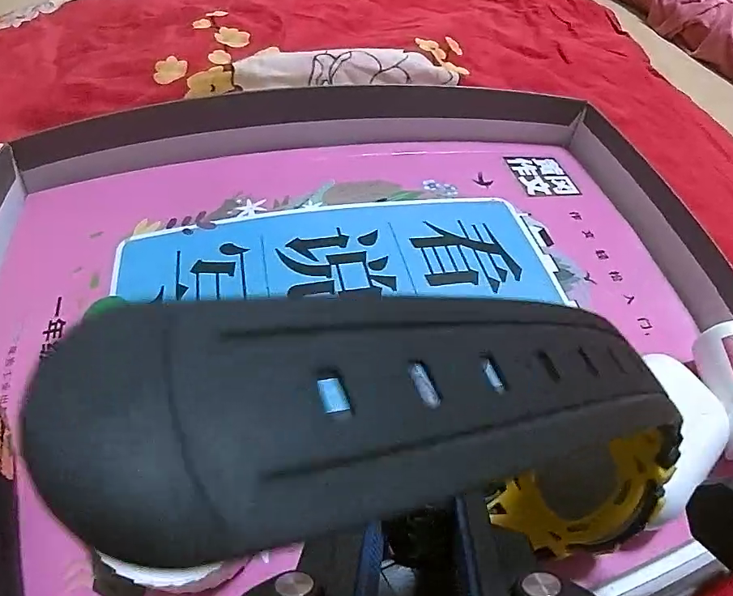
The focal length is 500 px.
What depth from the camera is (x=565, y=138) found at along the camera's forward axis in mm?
254

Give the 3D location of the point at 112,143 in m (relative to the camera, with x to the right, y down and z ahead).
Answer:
(-0.121, -0.075, 0.206)

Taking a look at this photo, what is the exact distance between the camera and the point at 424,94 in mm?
229

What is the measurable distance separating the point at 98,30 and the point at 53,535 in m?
0.40

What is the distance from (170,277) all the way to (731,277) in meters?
0.22

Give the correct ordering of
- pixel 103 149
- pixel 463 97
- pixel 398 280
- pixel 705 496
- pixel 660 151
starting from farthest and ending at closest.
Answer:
1. pixel 660 151
2. pixel 463 97
3. pixel 103 149
4. pixel 398 280
5. pixel 705 496

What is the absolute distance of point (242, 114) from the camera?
21.7 cm

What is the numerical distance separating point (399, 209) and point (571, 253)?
0.07 m

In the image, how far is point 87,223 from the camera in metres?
0.19

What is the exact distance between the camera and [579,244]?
203 millimetres

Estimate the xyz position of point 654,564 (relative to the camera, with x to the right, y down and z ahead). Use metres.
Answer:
(0.084, 0.076, 0.112)

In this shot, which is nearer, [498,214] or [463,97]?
[498,214]

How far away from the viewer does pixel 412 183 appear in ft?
0.72

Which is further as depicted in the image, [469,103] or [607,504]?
[469,103]

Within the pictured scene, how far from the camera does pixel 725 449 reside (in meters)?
0.13

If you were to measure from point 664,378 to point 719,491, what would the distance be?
0.05 metres

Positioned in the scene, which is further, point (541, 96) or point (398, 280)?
point (541, 96)

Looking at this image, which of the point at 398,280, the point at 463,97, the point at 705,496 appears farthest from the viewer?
the point at 463,97

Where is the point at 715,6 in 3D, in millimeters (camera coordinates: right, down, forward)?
(495, -465, 513)

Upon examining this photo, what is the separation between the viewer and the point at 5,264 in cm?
17.3

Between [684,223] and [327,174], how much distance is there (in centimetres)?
16.0

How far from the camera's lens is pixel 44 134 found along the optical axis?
0.19 m

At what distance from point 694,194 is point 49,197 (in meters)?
0.36
